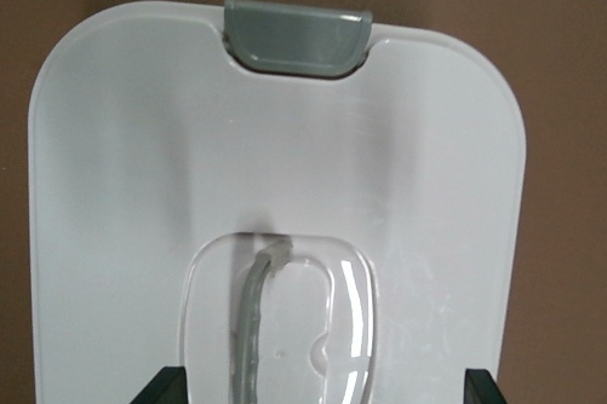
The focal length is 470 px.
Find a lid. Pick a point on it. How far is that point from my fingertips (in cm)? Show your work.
Where the fingertips would meet: at (325, 394), depth: about 16.4 cm
Lid: at (287, 229), depth: about 22.7 cm
Ahead = object depth - fingertip depth = 22.7 - 16.4 = 6.3 cm
Right of the fingertips: about -2.2 cm
Down from the fingertips: about -5.6 cm
Distance = sqrt(ahead^2 + right^2 + down^2) = sqrt(6.3^2 + (-2.2)^2 + (-5.6)^2) = 8.7 cm
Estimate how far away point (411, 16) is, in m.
0.36
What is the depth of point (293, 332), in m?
0.24
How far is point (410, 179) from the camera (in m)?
0.23
